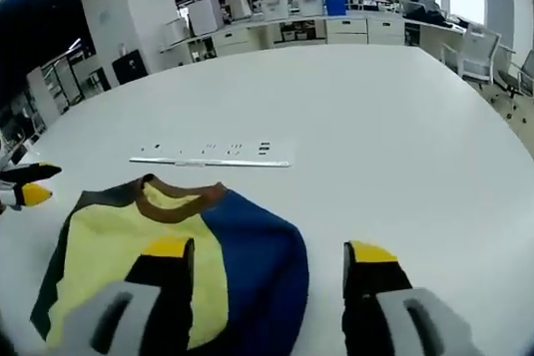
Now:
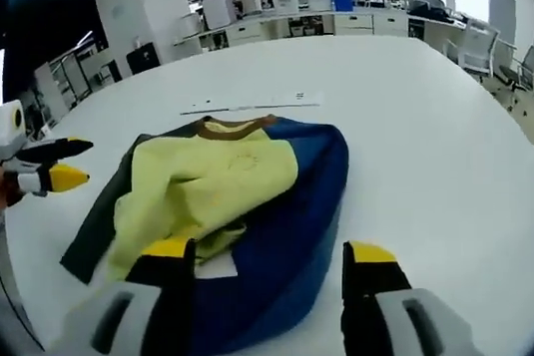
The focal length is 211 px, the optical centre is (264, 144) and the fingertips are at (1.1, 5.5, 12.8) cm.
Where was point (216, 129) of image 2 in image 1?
[153, 199]
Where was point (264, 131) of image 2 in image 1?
[202, 218]
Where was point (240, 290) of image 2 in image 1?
out of view
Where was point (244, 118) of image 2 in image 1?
[188, 183]
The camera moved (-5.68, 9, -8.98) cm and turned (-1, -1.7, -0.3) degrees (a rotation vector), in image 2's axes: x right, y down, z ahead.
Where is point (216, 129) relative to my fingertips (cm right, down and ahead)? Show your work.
Same point in image 1: (153, 199)
Lens distortion: too large to triangulate
Depth by eye ≈ 33.0 cm
Right of the camera ≈ -7.7 cm
Down from the camera ≈ -2.5 cm
Offset = (right, down, depth) - fingertips = (-7.7, -2.5, 33.0) - (1.1, 5.5, 12.8) = (-8.8, -8.0, 20.2) cm
Between the fingers? no
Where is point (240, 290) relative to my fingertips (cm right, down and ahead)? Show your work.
Same point in image 1: out of view, so can't triangulate
Depth by eye ≈ 13.6 cm
Right of the camera ≈ -1.9 cm
Down from the camera ≈ 11.5 cm
Offset = (right, down, depth) - fingertips = (-1.9, 11.5, 13.6) - (1.1, 5.5, 12.8) = (-3.0, 6.0, 0.8) cm
Between the fingers? no
